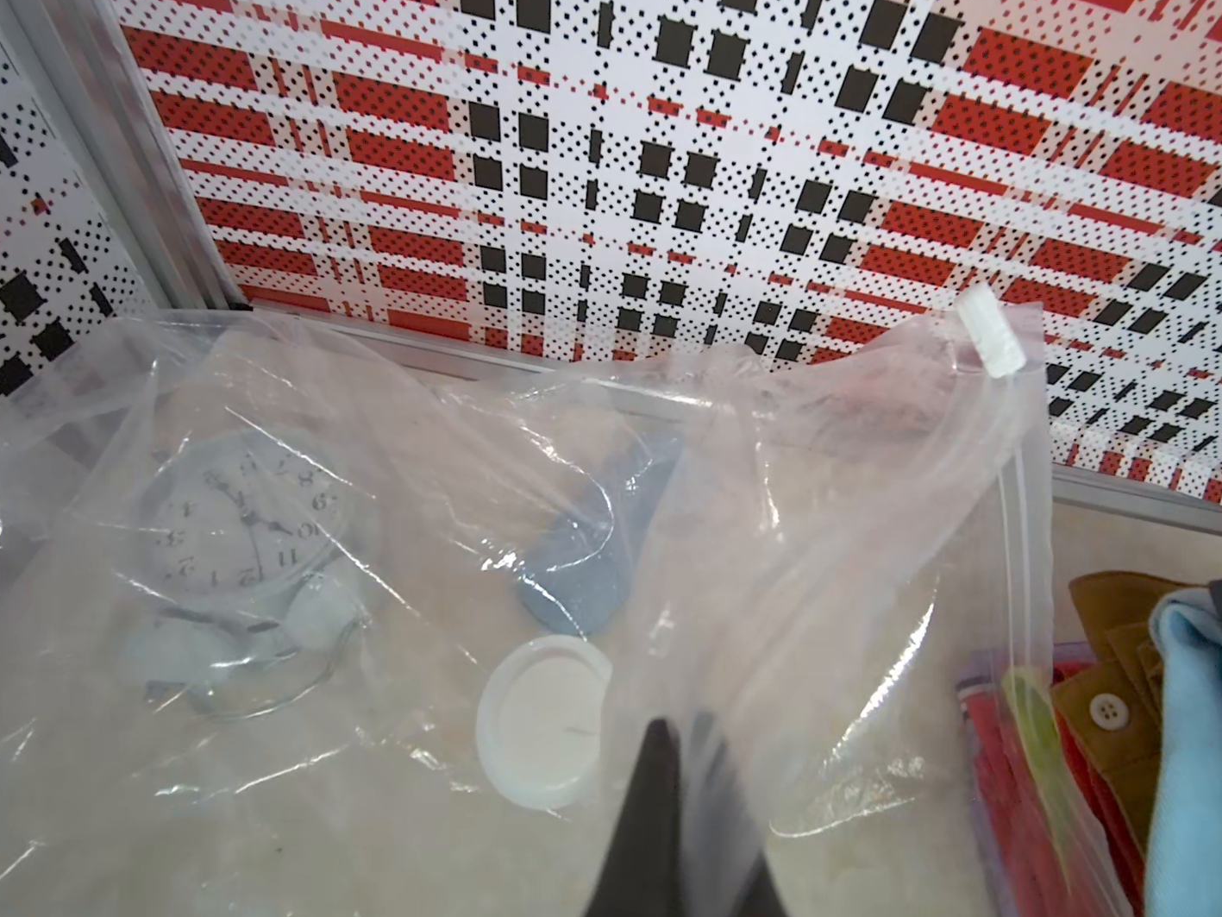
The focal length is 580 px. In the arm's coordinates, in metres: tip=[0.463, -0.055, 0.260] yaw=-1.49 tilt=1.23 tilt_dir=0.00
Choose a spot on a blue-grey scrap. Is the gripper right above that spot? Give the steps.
Blue-grey scrap: at (586, 550)
Where the gripper would land: (566, 907)
Gap right in the picture ≈ -0.008 m (measured parallel to the ground, though from here the point appears right of the landing spot)
Gap up in the picture ≈ 0.170 m
Picture right, in the arm's axes = (cos(yaw), sin(yaw)) = (cos(-1.49), sin(-1.49)) = (0.081, -0.997)
Picture up, in the arm's axes = (-sin(yaw), cos(yaw)) = (0.997, 0.081)
Move = gap right · picture right + gap up · picture up = -0.008 · (0.081, -0.997) + 0.170 · (0.997, 0.081) = (0.169, 0.022) m
Target = tip + move = (0.463, -0.055) + (0.169, 0.022) = (0.632, -0.033) m
Length of the move = √(0.169² + 0.022²) = 0.170 m
Lined up (within 0.02 m)? 0.170 ≥ 0.02, so no
